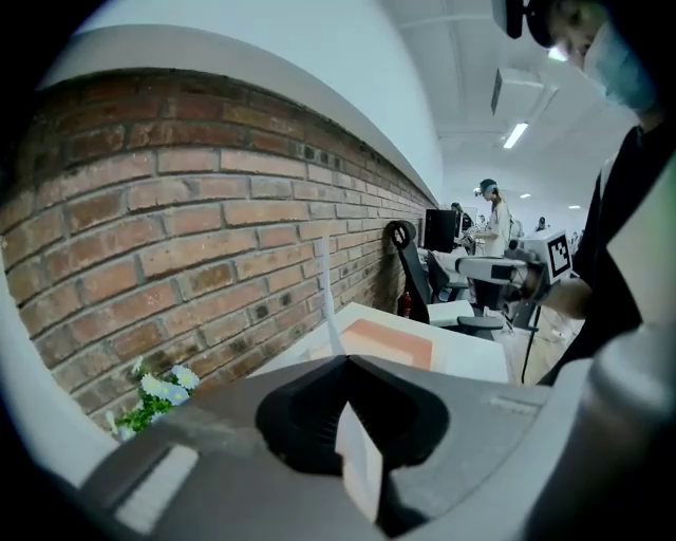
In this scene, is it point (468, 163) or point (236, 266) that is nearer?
point (236, 266)

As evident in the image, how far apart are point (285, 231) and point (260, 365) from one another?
1.230 ft

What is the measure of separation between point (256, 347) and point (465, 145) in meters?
5.17

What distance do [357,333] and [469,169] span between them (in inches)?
194.01

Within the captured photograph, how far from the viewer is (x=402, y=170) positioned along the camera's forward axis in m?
0.91

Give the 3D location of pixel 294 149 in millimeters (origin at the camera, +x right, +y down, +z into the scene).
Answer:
(-134, -343, 361)

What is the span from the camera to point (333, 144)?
467 millimetres

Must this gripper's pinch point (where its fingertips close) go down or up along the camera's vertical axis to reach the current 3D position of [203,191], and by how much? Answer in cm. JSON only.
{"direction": "up", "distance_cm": 21.1}

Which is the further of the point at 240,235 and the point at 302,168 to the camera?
the point at 302,168

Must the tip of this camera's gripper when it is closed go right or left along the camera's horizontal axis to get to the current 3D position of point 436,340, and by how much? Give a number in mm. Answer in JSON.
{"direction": "right", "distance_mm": 294}

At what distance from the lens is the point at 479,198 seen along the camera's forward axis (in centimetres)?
323.7

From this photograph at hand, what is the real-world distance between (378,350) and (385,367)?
386 mm

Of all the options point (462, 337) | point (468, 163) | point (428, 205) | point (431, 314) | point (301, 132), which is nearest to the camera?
point (301, 132)

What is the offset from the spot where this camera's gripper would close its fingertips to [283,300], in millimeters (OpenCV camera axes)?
(-174, 20, 317)

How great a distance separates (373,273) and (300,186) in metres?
0.61

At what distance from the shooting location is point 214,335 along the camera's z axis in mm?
281

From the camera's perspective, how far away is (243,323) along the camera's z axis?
0.34 metres

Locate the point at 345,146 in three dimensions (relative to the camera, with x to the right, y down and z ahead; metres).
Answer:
(0.012, -0.499, 0.522)

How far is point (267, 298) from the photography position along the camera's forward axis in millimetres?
387

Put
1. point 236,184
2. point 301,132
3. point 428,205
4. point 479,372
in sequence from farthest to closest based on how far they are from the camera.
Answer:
point 428,205 > point 301,132 > point 479,372 > point 236,184

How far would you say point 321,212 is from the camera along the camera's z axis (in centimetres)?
49.6

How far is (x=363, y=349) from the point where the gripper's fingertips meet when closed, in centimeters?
37.3

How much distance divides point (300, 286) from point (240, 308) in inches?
7.33

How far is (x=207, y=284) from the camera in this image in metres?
0.26

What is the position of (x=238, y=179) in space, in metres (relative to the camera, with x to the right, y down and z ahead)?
(-0.223, -0.204, 0.274)

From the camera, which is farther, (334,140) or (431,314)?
(431,314)

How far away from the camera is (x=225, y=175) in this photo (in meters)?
0.25
